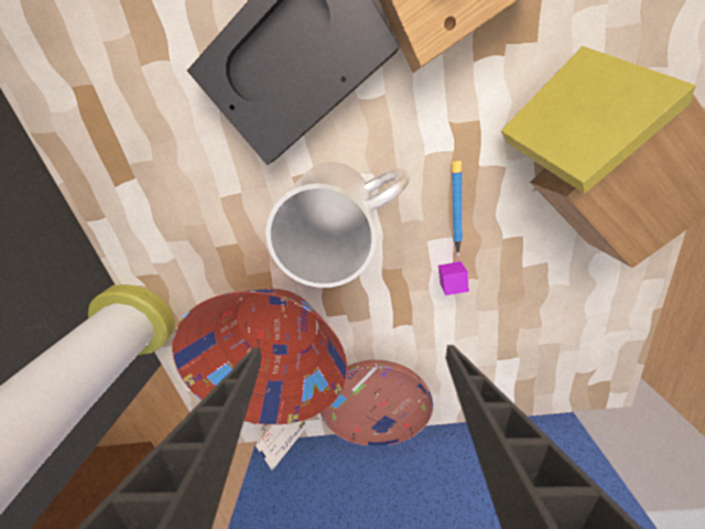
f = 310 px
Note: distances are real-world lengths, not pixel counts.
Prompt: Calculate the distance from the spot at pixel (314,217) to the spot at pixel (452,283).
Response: ~15.7 cm

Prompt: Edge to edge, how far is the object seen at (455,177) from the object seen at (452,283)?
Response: ~0.8 cm

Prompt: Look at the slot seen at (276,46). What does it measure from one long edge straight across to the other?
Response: ~3.9 cm

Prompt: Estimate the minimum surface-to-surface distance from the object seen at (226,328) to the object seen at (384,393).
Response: ~2.7 cm

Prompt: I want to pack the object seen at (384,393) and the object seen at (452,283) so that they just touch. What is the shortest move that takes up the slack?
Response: ~11.1 cm

